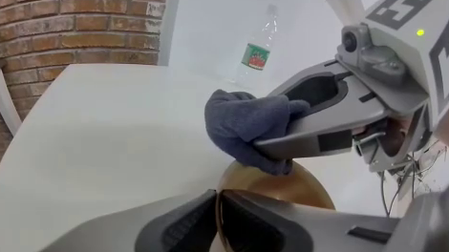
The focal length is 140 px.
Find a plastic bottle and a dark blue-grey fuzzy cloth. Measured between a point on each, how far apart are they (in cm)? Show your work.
Plastic bottle: at (251, 66), depth ~ 34.5 cm
Dark blue-grey fuzzy cloth: at (238, 118), depth ~ 9.9 cm
Gap across the image ~ 16.0 cm
Depth gap = 34.5 - 9.9 = 24.6 cm
Straight-line distance = sqrt(gap across the image**2 + depth gap**2) = sqrt(16.0**2 + 24.6**2) = 29.3 cm
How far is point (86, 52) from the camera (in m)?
0.37
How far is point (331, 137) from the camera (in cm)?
7.5
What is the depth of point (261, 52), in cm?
32.5
